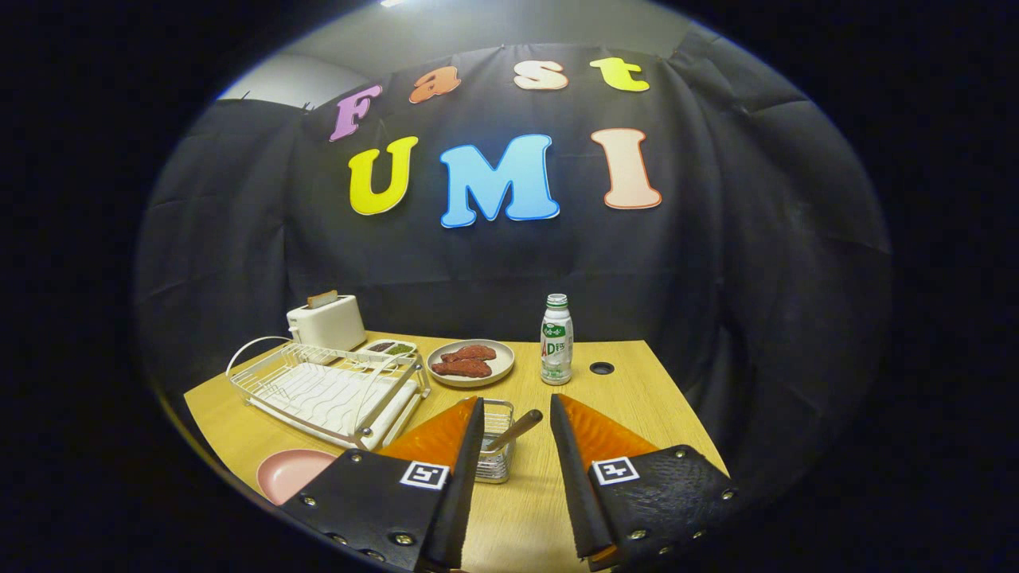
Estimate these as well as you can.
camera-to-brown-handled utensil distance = 17.3 cm
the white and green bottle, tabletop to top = 19.8 cm
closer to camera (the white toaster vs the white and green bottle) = the white and green bottle
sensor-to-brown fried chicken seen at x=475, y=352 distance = 61.8 cm
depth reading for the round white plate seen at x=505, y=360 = 59.5 cm
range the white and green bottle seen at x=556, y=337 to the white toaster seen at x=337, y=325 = 59.0 cm
